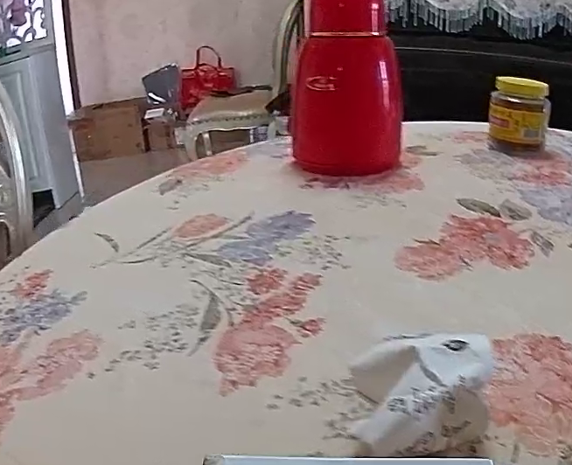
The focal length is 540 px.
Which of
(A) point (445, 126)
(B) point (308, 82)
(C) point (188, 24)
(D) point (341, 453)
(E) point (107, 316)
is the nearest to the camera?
(D) point (341, 453)

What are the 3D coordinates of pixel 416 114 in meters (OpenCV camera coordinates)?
(0.557, -0.544, 2.318)

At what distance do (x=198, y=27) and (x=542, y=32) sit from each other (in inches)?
99.52

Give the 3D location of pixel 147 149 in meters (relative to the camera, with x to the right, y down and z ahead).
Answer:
(-1.048, -0.668, 4.003)

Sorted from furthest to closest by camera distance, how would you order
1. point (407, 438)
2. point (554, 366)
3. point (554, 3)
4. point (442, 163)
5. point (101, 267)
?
point (554, 3)
point (442, 163)
point (101, 267)
point (554, 366)
point (407, 438)

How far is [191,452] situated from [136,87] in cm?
418.7

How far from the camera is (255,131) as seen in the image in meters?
2.976

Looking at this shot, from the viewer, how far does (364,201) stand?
0.568 m

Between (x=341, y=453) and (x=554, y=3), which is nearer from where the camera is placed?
(x=341, y=453)

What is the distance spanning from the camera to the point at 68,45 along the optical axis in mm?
3943

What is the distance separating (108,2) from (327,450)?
170.20 inches

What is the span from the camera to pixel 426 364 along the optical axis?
23.8cm

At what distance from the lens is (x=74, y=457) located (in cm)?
26.0

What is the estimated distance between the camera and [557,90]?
2.197 m

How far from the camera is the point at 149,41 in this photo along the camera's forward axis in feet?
12.912

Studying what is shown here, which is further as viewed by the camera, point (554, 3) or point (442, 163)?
point (554, 3)

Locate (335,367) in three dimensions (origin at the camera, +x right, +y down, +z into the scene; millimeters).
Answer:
(30, 81, 316)

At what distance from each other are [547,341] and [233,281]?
0.239 m

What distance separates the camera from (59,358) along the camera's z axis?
0.346 m

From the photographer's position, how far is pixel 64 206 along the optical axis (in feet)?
10.442

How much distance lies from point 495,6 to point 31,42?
8.552 feet

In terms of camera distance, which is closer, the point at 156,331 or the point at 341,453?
the point at 341,453

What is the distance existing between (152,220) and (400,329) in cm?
31.1
